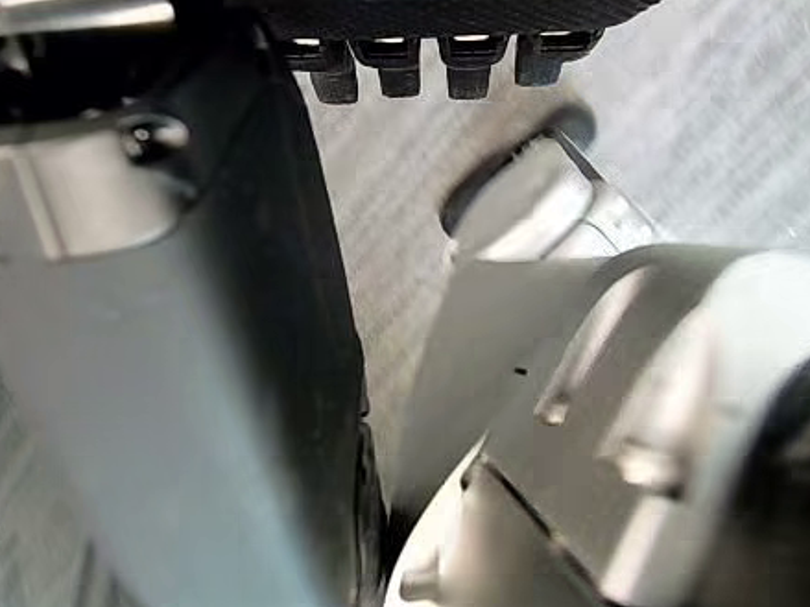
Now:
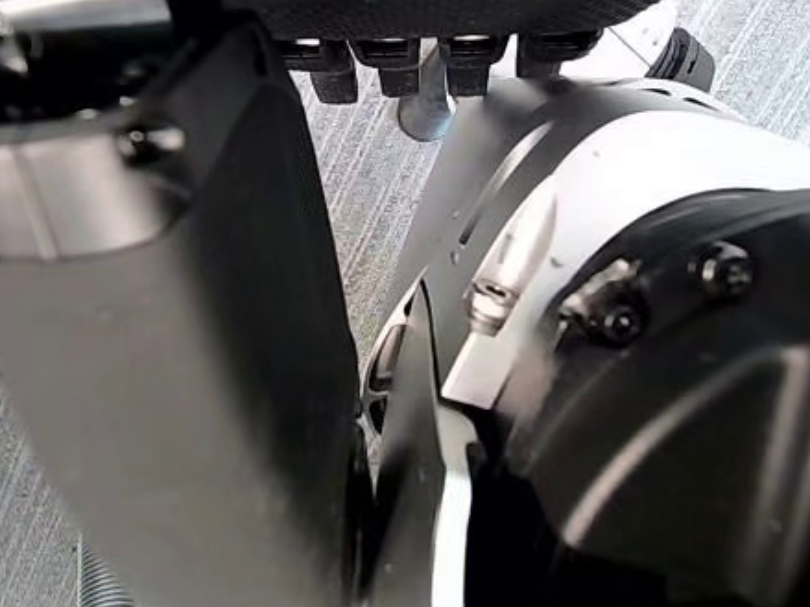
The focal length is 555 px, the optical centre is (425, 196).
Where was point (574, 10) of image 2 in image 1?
on the gripper
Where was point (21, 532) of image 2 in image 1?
[44, 466]
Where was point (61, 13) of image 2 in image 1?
moved
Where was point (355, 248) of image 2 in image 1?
[375, 313]
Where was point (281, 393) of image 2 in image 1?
on the gripper
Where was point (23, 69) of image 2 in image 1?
on the gripper
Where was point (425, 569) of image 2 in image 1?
out of view
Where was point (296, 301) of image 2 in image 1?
on the gripper
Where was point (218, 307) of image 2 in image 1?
on the gripper
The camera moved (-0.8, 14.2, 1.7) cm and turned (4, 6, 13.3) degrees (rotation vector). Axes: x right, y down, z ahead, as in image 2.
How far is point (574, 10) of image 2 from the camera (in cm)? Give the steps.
Same point in image 1: it moves with the camera, so can't triangulate
Depth ≈ 8.7 cm
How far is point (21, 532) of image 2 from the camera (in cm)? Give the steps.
Same point in image 1: (44, 466)
Lens distortion: small
Corrected for the turn = (44, 466) rotated by (-4, -6, -13.3) degrees = (21, 639)
Disparity in y = 639 − 532 = 107 px
Pixels from centre = 639 − 196 = 443 px
Depth = (focal length × move down − pixels from centre × move ahead) / disparity = (555 × 14.2 − 443 × 1.7) / 107 = (7881 − 753.1) / 107 = 7127.9 / 107 = 66.6 cm
